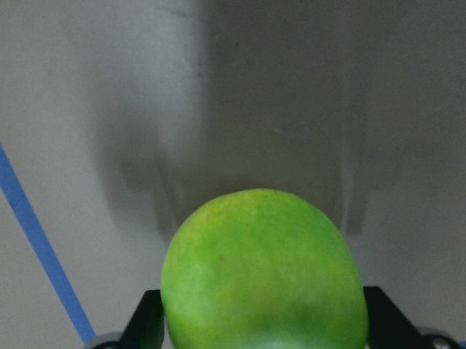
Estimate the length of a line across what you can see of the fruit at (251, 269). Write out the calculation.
True size ≈ 8.0 cm
Edges: (162, 269), (356, 269)
Size in pixels = 356 - 162 = 194 px
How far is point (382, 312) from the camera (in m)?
0.126
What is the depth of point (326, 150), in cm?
15.0
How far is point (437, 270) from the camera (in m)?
0.182
